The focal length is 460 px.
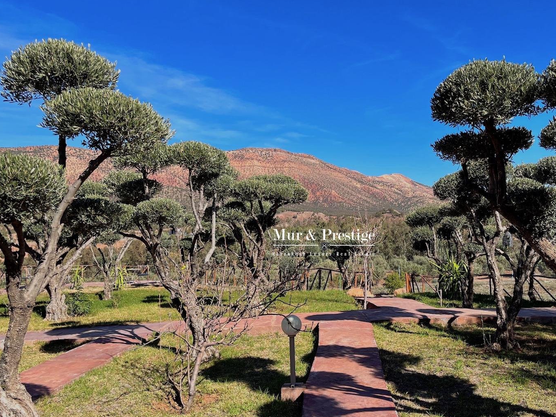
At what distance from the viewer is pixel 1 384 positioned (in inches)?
148

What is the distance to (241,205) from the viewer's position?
18745 millimetres

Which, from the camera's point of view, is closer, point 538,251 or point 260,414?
point 538,251

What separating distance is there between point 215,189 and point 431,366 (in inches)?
230

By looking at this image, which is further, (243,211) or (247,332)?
(243,211)

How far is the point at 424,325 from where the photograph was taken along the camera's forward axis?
10174mm

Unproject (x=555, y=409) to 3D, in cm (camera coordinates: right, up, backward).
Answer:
(320, -232, -489)

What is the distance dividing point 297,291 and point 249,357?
919cm

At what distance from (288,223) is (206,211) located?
33616 millimetres

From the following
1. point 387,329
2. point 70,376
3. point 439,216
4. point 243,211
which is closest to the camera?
point 70,376

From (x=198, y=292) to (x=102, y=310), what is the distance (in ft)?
10.5

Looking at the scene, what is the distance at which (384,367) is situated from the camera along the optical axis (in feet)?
22.8

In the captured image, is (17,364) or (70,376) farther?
(70,376)

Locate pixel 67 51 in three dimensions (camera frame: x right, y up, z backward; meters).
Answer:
(-2.01, 1.50, -4.80)

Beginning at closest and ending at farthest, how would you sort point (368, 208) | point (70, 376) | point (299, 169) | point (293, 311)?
point (70, 376), point (293, 311), point (368, 208), point (299, 169)

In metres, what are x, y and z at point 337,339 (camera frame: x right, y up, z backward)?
(1.13, -2.50, -8.57)

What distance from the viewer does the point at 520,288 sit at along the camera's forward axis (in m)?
7.78

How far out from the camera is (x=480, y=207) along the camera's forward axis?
34.4 feet

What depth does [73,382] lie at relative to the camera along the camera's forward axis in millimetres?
7000

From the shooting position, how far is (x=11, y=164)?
3.77 m

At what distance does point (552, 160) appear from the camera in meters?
11.3

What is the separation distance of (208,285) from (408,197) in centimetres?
7344

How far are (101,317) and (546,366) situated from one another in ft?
38.8
